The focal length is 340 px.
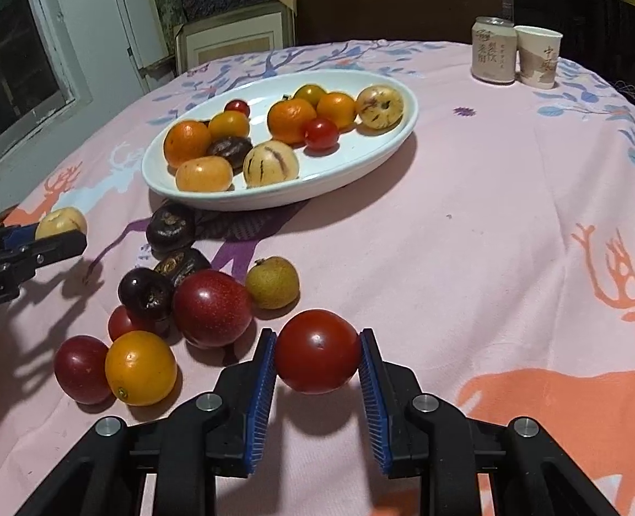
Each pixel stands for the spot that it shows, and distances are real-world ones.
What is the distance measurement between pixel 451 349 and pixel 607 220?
0.508 ft

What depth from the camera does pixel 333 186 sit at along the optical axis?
8.51 inches

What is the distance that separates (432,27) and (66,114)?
1.502 meters

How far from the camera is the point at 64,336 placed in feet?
0.628

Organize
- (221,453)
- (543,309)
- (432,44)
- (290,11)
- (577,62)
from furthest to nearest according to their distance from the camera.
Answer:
(290,11) → (577,62) → (432,44) → (543,309) → (221,453)

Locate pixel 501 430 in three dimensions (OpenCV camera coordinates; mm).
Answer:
(46, 44, 69)

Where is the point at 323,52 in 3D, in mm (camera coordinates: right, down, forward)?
(11, -377, 543)

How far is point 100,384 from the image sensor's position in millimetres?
144

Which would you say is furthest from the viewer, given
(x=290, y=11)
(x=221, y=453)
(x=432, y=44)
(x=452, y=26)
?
(x=290, y=11)

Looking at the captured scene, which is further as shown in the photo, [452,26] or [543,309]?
[452,26]

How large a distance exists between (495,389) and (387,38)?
1.358 m

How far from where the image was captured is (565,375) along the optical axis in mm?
125

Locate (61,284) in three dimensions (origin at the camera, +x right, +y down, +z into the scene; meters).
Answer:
(-0.221, 0.023, 0.231)

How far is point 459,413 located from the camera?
70mm

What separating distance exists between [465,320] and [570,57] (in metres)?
1.278

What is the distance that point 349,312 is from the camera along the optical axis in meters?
0.174

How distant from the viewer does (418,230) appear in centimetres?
20.5

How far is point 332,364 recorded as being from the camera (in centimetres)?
10.4

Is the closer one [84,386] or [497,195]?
[84,386]

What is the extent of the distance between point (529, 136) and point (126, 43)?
163.9 cm

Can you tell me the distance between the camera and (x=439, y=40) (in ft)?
3.410

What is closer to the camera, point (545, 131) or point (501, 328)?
point (501, 328)

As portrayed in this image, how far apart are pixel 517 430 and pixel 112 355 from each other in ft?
0.533
